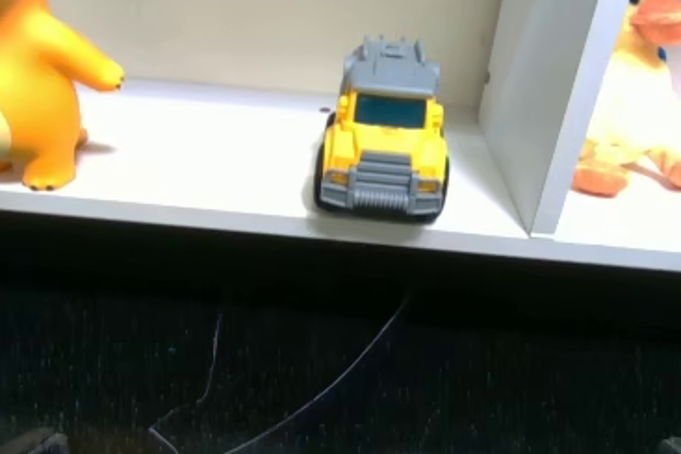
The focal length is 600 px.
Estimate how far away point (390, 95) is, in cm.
27.0
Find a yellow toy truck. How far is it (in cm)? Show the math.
Position in the image: (383, 163)
Opposite edges: (329, 120), (441, 134)
Apparent size = √((441 − 329)² + (134 − 120)²) = 113 px
Actual size ≈ 5.3 cm
Depth = focal length × actual size ÷ apparent size = 600 × 5.3 ÷ 113 = 28.1 cm
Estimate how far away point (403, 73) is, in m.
0.278
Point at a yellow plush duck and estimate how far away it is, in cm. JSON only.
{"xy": [635, 117], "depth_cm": 33.3}
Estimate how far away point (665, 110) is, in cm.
33.6
